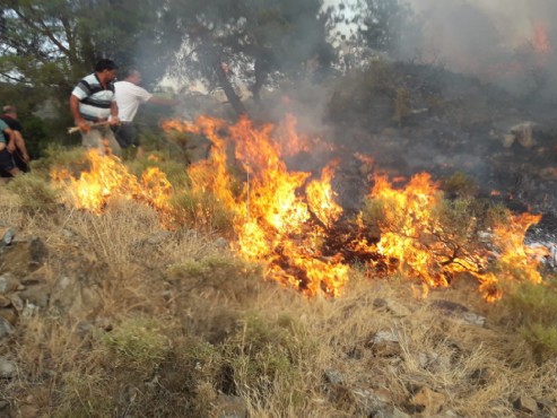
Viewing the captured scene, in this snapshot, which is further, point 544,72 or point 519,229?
point 544,72

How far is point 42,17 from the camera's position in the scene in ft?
32.8

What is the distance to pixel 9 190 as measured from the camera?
5.66 metres

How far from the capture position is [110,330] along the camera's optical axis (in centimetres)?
312

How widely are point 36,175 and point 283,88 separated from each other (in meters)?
8.78

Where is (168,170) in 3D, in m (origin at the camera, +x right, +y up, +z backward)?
(-1.82, 0.65, -6.95)

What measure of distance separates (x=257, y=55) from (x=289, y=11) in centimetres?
157

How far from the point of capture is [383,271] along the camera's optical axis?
15.4ft

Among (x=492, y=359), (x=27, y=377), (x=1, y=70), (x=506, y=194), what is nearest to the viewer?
(x=27, y=377)

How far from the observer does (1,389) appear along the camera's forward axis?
2528 mm

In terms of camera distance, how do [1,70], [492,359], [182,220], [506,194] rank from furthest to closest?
1. [1,70]
2. [506,194]
3. [182,220]
4. [492,359]

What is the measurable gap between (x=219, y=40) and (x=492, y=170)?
25.9 ft

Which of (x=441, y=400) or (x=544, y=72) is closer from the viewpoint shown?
(x=441, y=400)

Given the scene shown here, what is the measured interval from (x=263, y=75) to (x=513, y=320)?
35.8 feet

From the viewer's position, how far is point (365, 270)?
4.60 metres

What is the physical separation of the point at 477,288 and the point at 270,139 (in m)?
6.96

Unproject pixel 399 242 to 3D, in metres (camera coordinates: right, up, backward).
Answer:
(1.47, -0.40, -4.89)

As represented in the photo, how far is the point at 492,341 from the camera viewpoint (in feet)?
11.2

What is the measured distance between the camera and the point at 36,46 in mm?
10502

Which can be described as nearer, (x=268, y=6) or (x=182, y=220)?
(x=182, y=220)

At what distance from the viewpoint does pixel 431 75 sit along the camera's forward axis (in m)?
14.4

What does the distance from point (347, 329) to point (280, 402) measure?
1.07 meters

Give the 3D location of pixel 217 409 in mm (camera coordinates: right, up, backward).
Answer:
(-358, -1188, -2445)
